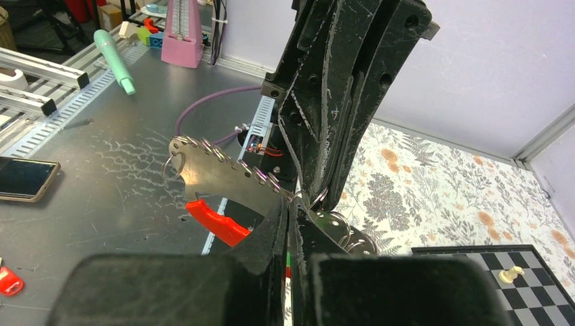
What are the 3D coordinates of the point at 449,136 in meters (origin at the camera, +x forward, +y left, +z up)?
(0.947, -0.516, 0.098)

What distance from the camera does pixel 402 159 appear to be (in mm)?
753

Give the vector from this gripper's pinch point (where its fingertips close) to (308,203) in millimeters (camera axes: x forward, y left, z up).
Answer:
(10, -11, -2)

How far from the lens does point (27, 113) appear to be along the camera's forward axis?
55.4cm

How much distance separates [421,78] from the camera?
825mm

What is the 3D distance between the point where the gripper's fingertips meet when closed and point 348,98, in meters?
0.07

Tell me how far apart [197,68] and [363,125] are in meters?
0.73

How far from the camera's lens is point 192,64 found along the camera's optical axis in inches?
30.71

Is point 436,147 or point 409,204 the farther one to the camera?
point 436,147

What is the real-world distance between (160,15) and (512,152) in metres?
1.21

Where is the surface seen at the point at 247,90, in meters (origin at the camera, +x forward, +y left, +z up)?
(0.782, 0.115, 0.201)

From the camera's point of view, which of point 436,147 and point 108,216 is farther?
point 436,147

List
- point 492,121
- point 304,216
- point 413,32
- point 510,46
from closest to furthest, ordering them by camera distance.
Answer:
point 304,216 → point 413,32 → point 510,46 → point 492,121

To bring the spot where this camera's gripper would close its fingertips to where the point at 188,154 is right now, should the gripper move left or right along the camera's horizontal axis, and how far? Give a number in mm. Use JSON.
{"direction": "left", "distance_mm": 66}

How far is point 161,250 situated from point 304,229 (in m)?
0.42

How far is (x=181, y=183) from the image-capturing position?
538 mm

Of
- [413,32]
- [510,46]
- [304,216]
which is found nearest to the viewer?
[304,216]

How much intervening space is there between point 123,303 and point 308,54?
0.17 meters

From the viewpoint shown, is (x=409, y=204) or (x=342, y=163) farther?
(x=409, y=204)

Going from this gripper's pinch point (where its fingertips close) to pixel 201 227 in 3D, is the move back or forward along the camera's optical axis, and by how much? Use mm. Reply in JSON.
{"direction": "forward", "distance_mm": 341}

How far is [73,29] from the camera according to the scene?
2.00m

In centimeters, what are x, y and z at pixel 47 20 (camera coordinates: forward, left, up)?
(198.6, 166.4, 100.0)

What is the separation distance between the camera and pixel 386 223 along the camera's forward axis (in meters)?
0.60

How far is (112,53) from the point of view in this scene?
691mm

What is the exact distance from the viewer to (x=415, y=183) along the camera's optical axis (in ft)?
2.32

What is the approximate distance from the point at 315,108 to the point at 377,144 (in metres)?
0.62

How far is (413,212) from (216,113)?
1.639 feet
